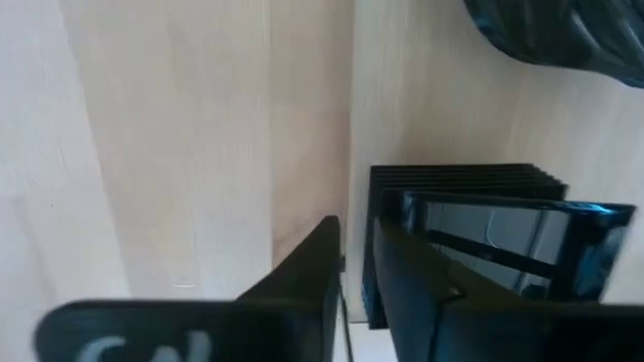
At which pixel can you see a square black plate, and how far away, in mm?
(488,244), 123 mm

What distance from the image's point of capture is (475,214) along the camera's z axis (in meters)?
0.120

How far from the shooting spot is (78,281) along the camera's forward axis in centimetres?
23.1

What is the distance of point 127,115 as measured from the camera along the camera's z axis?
183mm

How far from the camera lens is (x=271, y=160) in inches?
7.75

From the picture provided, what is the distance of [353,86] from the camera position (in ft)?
0.560

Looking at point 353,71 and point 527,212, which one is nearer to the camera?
point 527,212

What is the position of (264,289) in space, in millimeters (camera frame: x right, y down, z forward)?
(-10, 20, 61)

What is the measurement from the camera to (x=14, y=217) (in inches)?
8.23

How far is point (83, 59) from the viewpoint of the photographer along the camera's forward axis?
17.1 cm

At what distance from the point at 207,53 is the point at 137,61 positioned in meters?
0.037

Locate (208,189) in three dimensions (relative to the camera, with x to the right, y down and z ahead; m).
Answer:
(-0.069, 0.005, 0.204)

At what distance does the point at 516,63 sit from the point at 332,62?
93 millimetres

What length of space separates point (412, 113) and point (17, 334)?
318 millimetres

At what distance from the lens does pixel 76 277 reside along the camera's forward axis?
230 mm

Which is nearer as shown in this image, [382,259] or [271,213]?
[382,259]

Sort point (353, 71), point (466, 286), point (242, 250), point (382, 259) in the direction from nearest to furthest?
1. point (466, 286)
2. point (382, 259)
3. point (353, 71)
4. point (242, 250)

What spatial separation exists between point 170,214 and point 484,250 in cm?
17.8
